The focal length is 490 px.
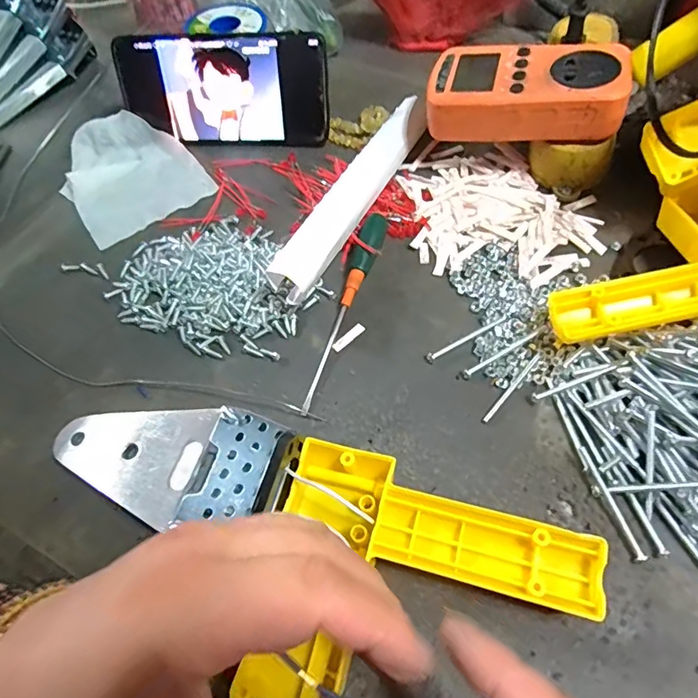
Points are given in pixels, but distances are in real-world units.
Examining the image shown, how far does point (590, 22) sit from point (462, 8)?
0.383ft

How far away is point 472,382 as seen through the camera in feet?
0.946

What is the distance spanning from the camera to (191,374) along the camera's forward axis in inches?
11.77

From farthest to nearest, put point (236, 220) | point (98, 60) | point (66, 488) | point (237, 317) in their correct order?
1. point (98, 60)
2. point (236, 220)
3. point (237, 317)
4. point (66, 488)

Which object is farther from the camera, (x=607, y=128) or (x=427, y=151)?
(x=427, y=151)

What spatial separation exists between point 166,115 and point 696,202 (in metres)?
0.397

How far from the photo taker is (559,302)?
276 mm

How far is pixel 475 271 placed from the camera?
0.329 m

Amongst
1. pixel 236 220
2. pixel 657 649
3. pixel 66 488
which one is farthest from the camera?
pixel 236 220

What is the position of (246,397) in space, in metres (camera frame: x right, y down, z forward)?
(-0.062, 0.029, 0.292)

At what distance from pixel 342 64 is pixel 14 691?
0.509 meters

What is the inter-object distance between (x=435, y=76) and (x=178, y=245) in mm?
219

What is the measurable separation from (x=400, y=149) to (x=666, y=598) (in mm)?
320

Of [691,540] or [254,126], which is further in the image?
[254,126]

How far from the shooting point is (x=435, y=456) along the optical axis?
26.6 centimetres

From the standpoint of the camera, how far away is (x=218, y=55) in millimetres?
373

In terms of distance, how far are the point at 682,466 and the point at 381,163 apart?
263 mm

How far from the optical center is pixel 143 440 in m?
0.271

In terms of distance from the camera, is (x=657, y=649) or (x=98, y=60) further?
(x=98, y=60)

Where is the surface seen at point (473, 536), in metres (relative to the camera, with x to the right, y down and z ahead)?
(0.058, 0.088, 0.229)

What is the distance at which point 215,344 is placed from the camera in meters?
0.307

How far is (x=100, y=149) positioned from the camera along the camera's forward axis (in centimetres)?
40.2

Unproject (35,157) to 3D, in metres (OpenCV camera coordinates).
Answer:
(-0.262, -0.160, 0.408)
